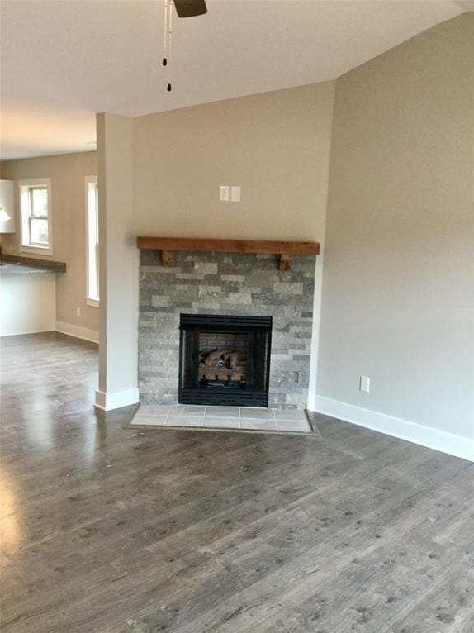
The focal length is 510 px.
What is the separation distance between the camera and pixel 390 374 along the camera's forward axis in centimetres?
373

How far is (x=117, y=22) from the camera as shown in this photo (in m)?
2.49

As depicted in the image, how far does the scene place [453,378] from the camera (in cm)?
340

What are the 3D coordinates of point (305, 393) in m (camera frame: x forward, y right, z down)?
(4.20, 0.57, 0.64)

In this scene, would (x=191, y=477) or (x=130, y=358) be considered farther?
(x=130, y=358)

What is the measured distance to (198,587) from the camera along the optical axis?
2.10m

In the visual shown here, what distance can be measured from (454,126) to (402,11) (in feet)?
2.53

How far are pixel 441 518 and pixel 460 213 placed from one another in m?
1.87

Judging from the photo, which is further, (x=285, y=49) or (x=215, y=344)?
(x=215, y=344)

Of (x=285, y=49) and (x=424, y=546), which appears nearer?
(x=424, y=546)

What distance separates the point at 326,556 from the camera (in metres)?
2.32

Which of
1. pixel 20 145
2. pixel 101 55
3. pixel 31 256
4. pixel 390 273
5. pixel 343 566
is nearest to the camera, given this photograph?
pixel 343 566

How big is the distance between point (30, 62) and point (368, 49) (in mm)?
2152

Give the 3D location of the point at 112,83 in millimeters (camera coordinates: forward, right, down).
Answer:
(3178, -782, -1468)

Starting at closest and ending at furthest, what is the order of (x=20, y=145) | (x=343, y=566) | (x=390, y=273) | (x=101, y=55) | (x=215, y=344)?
1. (x=343, y=566)
2. (x=101, y=55)
3. (x=390, y=273)
4. (x=215, y=344)
5. (x=20, y=145)

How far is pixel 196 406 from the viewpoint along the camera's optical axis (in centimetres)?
421

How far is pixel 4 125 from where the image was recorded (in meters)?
4.52

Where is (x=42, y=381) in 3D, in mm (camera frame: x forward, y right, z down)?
(4805, -1850, 617)

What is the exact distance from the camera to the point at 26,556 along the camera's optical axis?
7.41 ft

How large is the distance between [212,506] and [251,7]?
2572 millimetres

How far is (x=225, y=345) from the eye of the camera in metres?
4.40

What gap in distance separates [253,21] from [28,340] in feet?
16.5

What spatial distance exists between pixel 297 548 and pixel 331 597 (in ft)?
1.09
